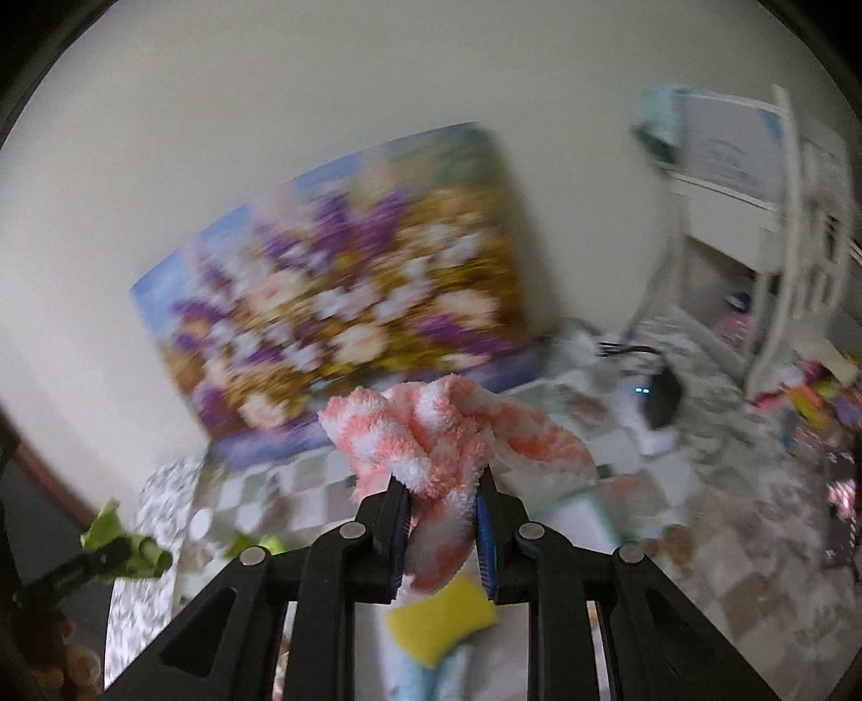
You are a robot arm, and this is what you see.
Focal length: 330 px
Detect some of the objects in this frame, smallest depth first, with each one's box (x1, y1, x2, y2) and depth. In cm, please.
1. yellow sponge: [386, 574, 497, 668], 24.6 cm
2. black electronic device: [642, 363, 684, 430], 31.4 cm
3. white cup: [187, 508, 236, 556], 33.3 cm
4. floral painting: [133, 124, 538, 467], 41.5 cm

